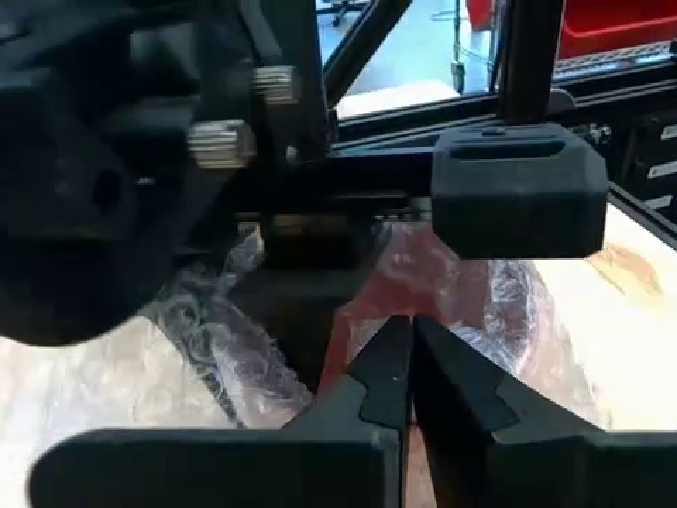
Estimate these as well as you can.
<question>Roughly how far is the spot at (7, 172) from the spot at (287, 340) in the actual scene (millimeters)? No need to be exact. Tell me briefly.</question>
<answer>The estimated distance from the spot at (287, 340) to the spot at (7, 172) is 85 mm.</answer>
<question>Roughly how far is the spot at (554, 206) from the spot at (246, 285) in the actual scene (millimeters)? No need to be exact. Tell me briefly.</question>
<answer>The distance from the spot at (554, 206) to the spot at (246, 285) is 87 mm.</answer>
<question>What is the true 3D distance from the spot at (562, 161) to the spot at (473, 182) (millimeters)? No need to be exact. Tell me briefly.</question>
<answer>Going straight from the spot at (562, 161) to the spot at (473, 182) covers 17 mm.</answer>
